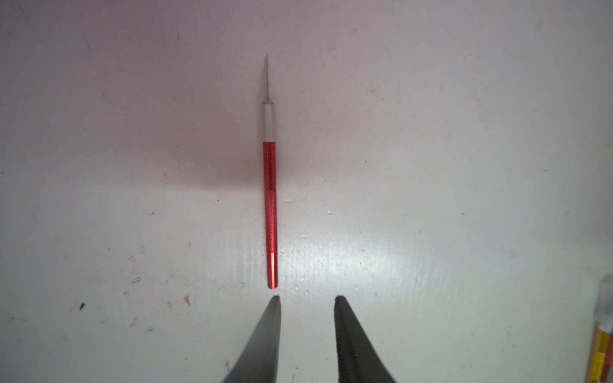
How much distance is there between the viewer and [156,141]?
0.398ft

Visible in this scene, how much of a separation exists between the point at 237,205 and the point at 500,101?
18.5cm

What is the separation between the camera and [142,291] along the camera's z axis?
14.2 cm

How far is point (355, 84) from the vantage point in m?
0.128

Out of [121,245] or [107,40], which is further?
[121,245]

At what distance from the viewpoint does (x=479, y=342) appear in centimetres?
19.7

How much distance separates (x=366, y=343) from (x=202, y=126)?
0.408 feet

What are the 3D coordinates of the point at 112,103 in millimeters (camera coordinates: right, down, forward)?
(-104, -42, 114)

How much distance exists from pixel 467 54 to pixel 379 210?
0.105m

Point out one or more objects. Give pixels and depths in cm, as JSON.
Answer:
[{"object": "uncapped red-handled carving knife", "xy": [270, 212], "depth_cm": 13.8}]

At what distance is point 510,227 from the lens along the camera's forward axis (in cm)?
17.0

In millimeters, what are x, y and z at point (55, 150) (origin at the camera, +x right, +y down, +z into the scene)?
(-137, -19, 116)

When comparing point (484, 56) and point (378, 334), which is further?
point (378, 334)

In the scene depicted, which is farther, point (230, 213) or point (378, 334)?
point (378, 334)

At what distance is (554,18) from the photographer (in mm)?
134

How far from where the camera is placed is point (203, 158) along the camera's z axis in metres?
0.127

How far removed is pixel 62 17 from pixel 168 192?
90mm

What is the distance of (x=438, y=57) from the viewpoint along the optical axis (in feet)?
0.428
